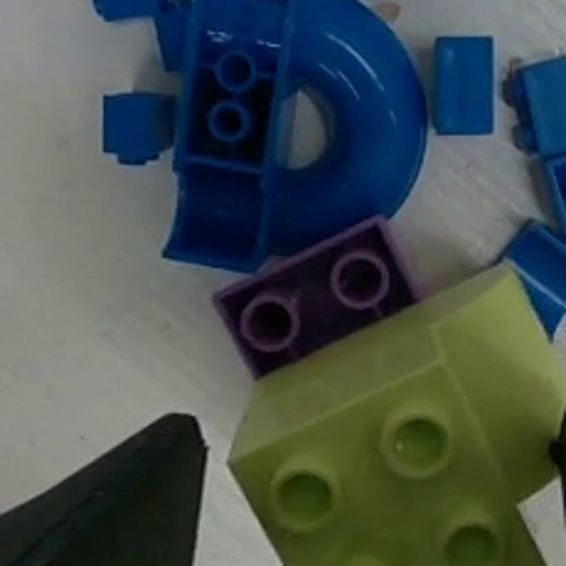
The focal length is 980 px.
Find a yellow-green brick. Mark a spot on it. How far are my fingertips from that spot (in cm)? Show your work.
Where the fingertips would meet: at (379, 431), depth ≈ 14.9 cm
Yellow-green brick: at (390, 456), depth ≈ 12.6 cm
Forward = object depth - fingertip depth = 12.6 - 14.9 = -2.3 cm
Right of the fingertips ≈ 0.2 cm
Down from the fingertips ≈ 0.0 cm
Total distance = sqrt(forward^2 + right^2 + down^2) = sqrt((-2.3)^2 + 0.2^2 + 0.0^2) = 2.3 cm
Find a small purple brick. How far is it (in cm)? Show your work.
Position in the image: (345, 284)
Edge pixels: (234, 337), (400, 257)
Span in pixels = sqrt((400 - 234)^2 + (337 - 257)^2) = 184 px
Actual span ≈ 3.0 cm
Distance from the camera = focal length * actual span / span in pixels = 980 * 3.0 / 184 = 16.0 cm
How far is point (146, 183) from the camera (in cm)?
17.6
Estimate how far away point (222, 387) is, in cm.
18.5
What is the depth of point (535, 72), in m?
0.163
